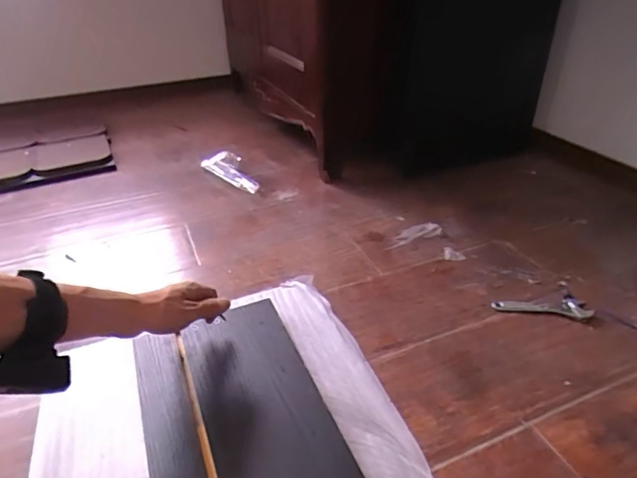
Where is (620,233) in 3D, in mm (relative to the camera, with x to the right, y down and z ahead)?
(579, -11, 872)

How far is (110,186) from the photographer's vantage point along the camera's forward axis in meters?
1.116

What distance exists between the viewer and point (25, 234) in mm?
938

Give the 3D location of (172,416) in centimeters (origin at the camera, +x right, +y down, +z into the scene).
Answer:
(-17.4, 21.1, 53.5)

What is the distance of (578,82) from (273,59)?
74.0cm

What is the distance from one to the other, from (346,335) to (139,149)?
0.870m

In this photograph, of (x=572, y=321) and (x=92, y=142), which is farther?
(x=92, y=142)

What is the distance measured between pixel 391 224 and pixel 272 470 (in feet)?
1.802

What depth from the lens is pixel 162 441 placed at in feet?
1.664

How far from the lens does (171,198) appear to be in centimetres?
105.3

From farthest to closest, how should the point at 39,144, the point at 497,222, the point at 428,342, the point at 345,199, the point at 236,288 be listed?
the point at 39,144
the point at 345,199
the point at 497,222
the point at 236,288
the point at 428,342

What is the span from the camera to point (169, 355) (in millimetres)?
615

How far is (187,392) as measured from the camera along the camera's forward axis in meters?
0.561

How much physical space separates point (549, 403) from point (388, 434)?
213mm

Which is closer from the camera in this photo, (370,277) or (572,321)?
(572,321)

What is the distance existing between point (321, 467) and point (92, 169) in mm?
956

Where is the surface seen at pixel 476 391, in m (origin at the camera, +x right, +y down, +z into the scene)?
(0.206, 0.199, 0.592)

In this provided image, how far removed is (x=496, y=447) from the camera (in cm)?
52.9

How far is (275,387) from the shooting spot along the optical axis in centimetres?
56.5

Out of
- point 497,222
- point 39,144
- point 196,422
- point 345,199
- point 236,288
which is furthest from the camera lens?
point 39,144

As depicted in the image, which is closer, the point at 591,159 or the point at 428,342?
the point at 428,342

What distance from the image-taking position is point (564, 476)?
497 millimetres

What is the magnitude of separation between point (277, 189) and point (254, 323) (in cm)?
45.8
